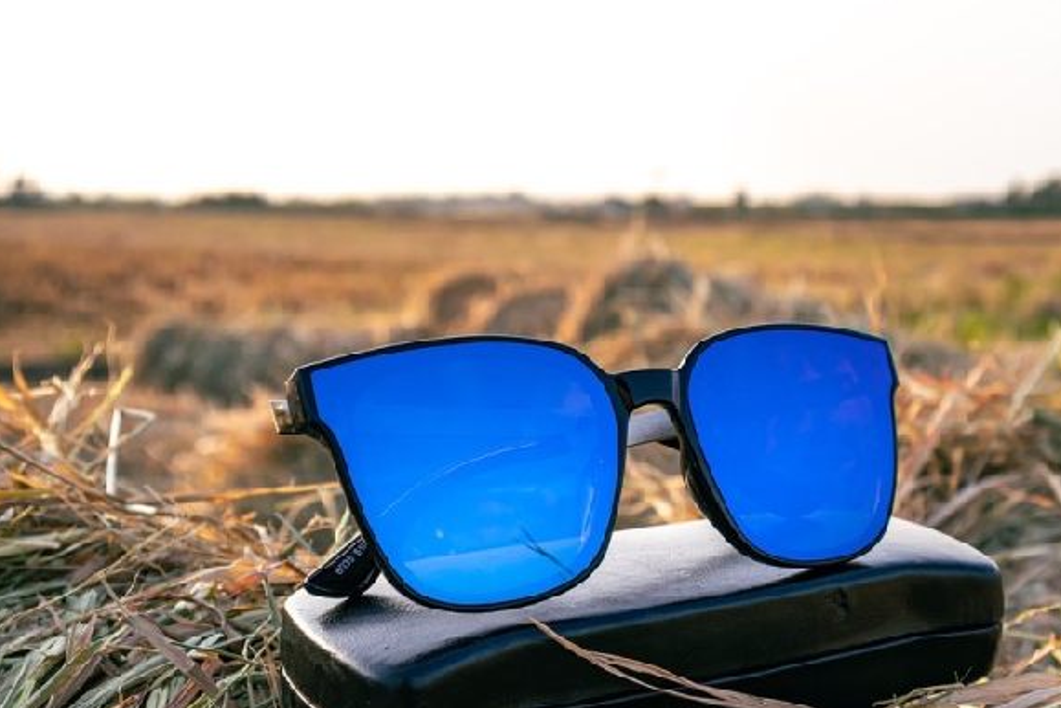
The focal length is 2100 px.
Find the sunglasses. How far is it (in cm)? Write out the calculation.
Location: (559, 441)
Edges: (279, 430), (889, 435)
Apparent size = √((889 - 279)² + (435 - 430)²) = 610 px
True size ≈ 13.3 cm
Distance from the camera = focal length × true size / apparent size = 2100 × 13.3 / 610 = 45.8 cm
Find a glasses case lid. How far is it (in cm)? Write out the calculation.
Location: (627, 619)
Edges: (286, 679), (995, 575)
Apparent size = √((995 - 286)² + (679 - 575)²) = 717 px
True size ≈ 15.0 cm
Distance from the camera = focal length × true size / apparent size = 2100 × 15.0 / 717 = 43.9 cm
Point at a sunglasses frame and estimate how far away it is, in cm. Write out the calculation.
Location: (620, 400)
Edges: (279, 433), (889, 411)
Apparent size = √((889 - 279)² + (433 - 411)²) = 610 px
True size ≈ 13.7 cm
Distance from the camera = focal length × true size / apparent size = 2100 × 13.7 / 610 = 47.2 cm
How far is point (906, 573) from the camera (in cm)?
47.2
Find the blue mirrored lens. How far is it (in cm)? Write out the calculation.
Location: (477, 463)
Edges: (312, 378), (605, 532)
Apparent size = √((605 - 312)² + (532 - 378)²) = 331 px
True size ≈ 7.0 cm
Distance from the camera = focal length × true size / apparent size = 2100 × 7.0 / 331 = 44.4 cm
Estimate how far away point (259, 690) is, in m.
0.455
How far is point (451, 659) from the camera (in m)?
0.413
